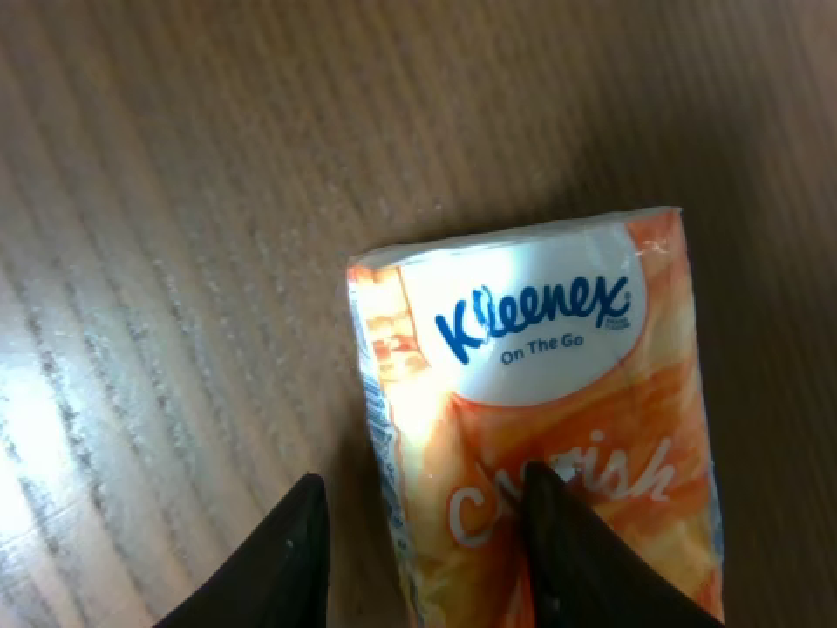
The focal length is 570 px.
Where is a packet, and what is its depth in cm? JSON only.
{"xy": [525, 323], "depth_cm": 8.3}
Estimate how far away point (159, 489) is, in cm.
10.0
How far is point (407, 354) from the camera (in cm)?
8.2
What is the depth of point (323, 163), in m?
0.101
